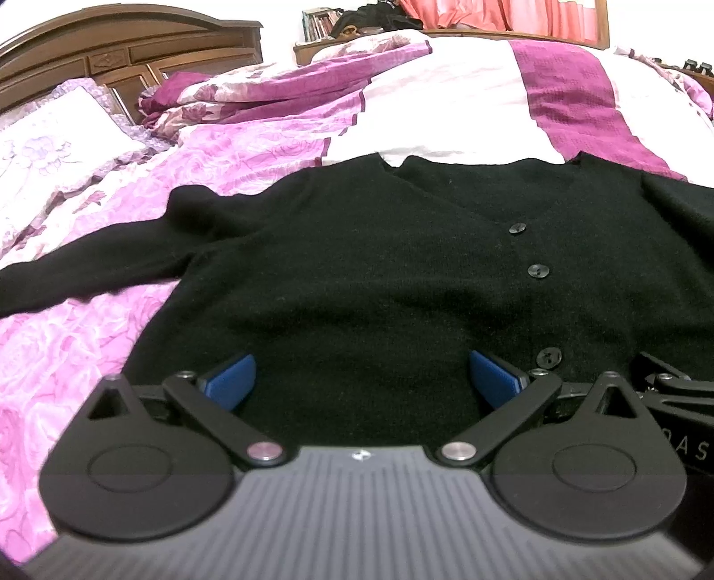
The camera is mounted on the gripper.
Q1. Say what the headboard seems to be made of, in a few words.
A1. Dark brown wood

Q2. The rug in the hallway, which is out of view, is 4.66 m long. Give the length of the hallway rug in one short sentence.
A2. The hallway rug is 4.66 m long.

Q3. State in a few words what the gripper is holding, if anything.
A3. Nothing, its jaws are open

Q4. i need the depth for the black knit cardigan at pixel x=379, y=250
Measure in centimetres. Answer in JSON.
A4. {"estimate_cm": 21.2}

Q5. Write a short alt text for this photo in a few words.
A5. Open gripper over black cardigan on bed

